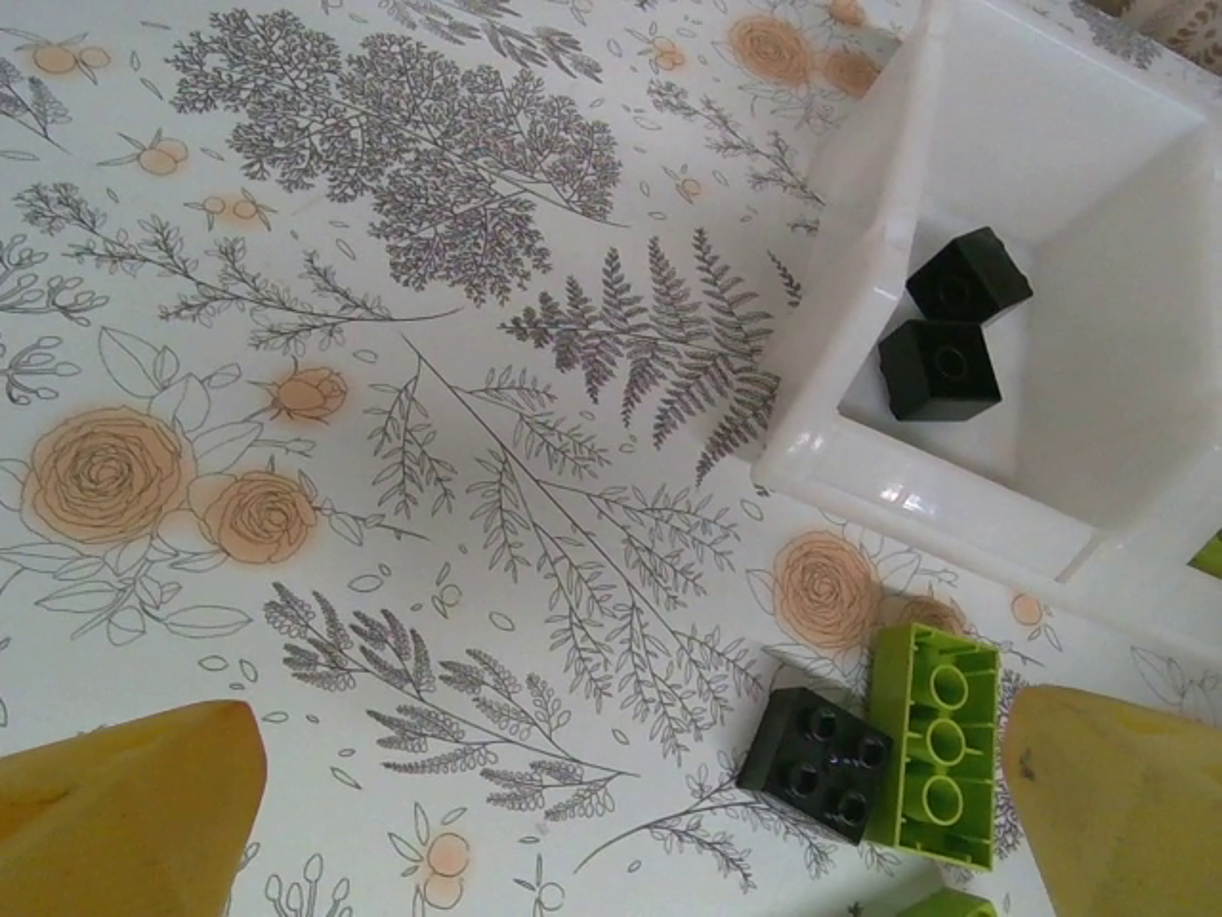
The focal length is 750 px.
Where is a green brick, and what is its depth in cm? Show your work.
Position in the image: (934, 742)
Edges: (928, 857), (935, 630)
Size in pixels = sqrt((935 - 928)^2 + (857 - 630)^2) = 227 px
True size ≈ 6.4 cm
Depth = focal length * true size / size in pixels = 750 * 6.4 / 227 = 21.1 cm
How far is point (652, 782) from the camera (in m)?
0.21
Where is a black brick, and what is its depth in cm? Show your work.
Position in the image: (820, 763)
Edges: (758, 730), (877, 790)
Size in pixels = sqrt((877 - 758)^2 + (790 - 730)^2) = 133 px
True size ≈ 3.6 cm
Depth = focal length * true size / size in pixels = 750 * 3.6 / 133 = 20.3 cm
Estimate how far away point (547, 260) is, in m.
0.26
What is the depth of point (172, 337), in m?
0.22
